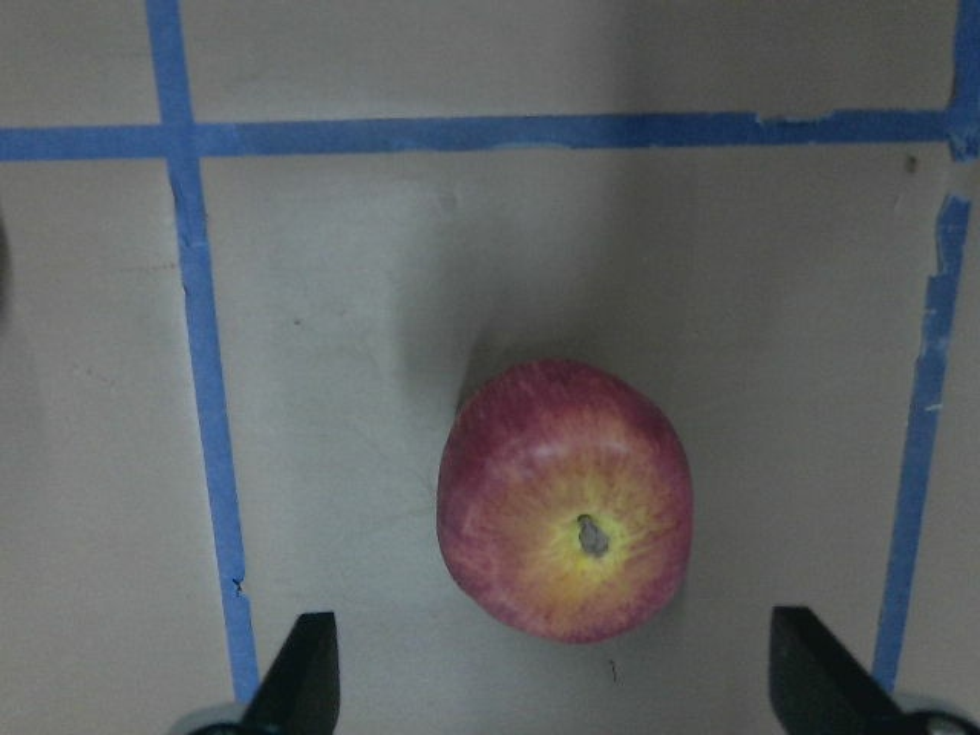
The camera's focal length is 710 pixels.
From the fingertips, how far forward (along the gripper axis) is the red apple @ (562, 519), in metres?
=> 0.025
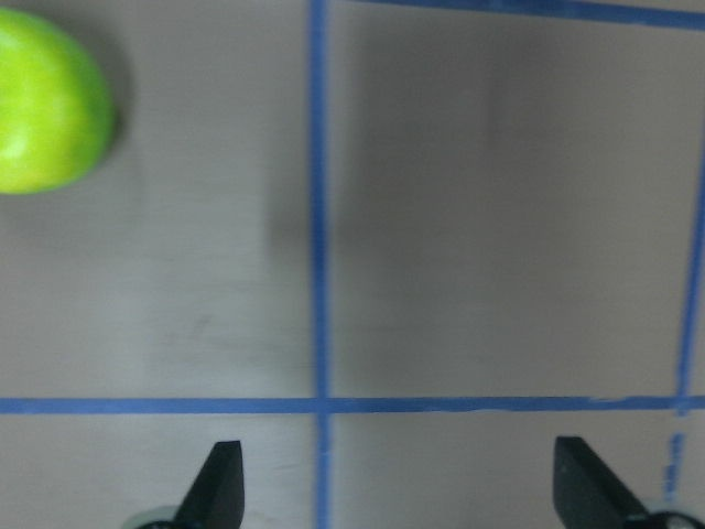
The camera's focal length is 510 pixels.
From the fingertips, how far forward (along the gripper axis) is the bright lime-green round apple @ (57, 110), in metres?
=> 0.097
